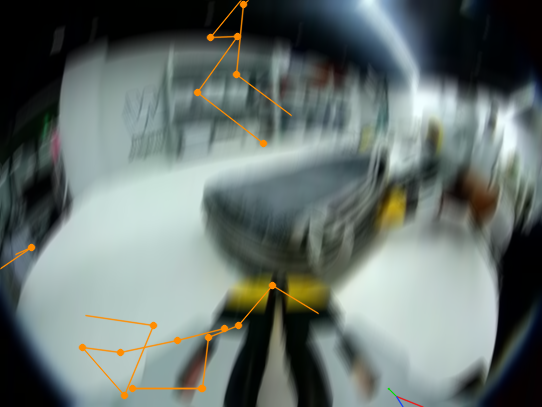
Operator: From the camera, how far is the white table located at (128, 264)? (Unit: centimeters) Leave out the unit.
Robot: 16.7
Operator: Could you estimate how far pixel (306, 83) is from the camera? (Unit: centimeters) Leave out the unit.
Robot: 301.1
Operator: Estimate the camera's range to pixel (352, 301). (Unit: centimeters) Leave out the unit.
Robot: 12.3
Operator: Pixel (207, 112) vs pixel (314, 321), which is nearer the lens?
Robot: pixel (314, 321)
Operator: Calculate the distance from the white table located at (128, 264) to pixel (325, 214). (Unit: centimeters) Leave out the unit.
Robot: 24.3
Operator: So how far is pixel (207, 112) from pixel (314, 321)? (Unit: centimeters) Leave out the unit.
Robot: 286.9
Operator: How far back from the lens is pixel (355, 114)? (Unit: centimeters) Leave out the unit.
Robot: 441.1
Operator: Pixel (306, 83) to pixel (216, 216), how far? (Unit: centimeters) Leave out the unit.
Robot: 378.7
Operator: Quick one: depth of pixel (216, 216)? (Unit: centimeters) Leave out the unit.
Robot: 17.9
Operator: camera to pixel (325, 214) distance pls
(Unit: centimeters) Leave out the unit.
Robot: 13.2
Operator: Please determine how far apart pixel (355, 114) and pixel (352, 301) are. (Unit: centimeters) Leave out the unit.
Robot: 552.3
